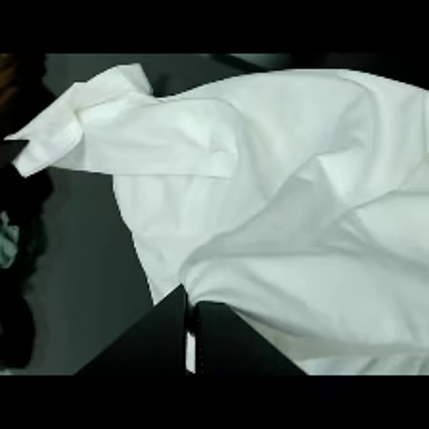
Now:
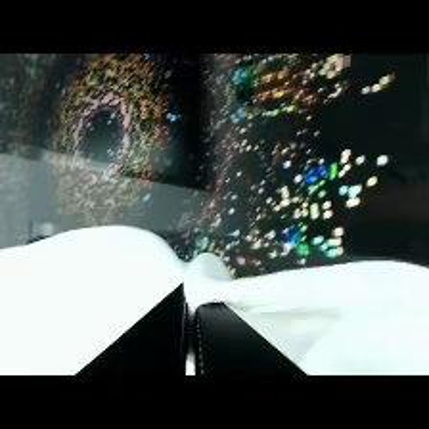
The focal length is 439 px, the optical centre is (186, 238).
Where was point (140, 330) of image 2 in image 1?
on the gripper
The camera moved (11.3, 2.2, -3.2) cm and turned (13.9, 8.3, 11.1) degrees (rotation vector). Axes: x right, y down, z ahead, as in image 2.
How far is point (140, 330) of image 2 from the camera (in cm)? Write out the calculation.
Same point in image 1: it moves with the camera, so can't triangulate
Depth ≈ 12.1 cm
